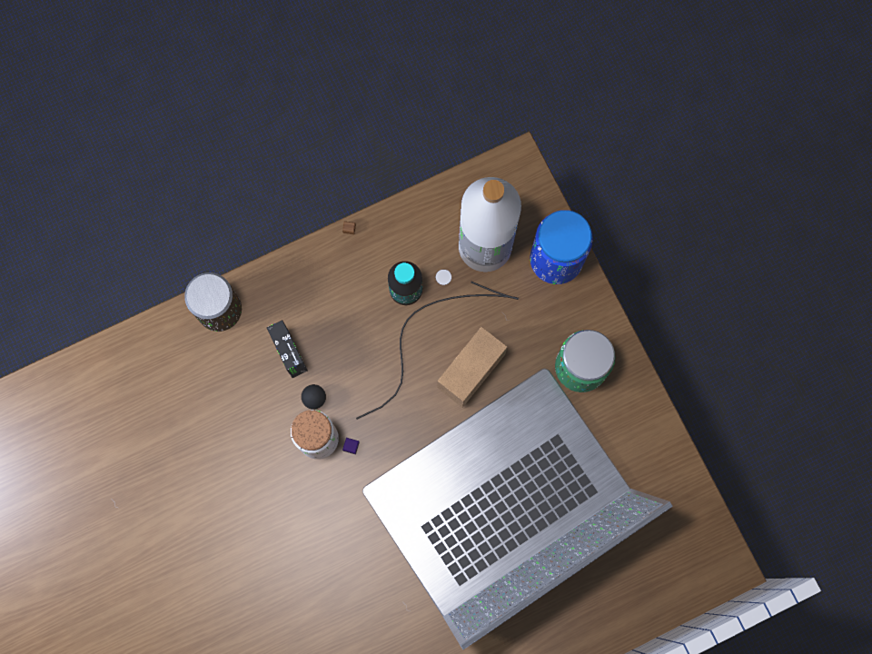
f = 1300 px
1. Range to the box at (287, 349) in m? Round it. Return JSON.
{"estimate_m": 2.0}
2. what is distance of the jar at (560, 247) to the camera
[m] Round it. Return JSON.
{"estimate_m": 2.0}
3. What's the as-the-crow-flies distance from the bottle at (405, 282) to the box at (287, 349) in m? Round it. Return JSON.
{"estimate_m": 0.2}
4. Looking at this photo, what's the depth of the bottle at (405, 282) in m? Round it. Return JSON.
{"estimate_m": 2.0}
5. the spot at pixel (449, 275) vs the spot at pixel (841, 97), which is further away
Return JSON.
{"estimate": "spot at pixel (841, 97)"}
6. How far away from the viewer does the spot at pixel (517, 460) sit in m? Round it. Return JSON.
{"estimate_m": 2.1}
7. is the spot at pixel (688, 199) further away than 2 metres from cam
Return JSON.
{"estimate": true}
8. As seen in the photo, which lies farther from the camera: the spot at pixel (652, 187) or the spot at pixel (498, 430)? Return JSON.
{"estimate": "spot at pixel (652, 187)"}
